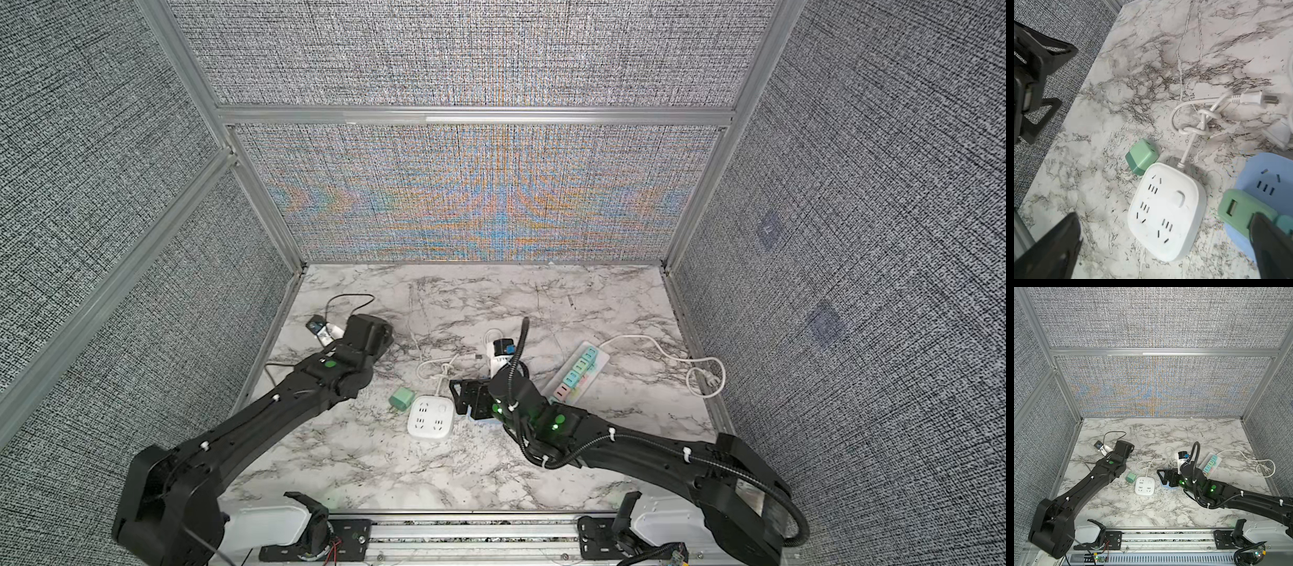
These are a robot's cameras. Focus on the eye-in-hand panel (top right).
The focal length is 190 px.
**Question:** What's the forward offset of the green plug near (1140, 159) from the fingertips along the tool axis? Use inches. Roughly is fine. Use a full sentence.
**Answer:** In the pointing direction, the distance still to close between the jaws and the green plug near (1140, 159) is 7 in.

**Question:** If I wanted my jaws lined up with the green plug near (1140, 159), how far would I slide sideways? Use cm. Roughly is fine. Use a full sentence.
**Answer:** Lining my fingers up with the green plug near (1140, 159) takes a sideways move of 5 cm left.

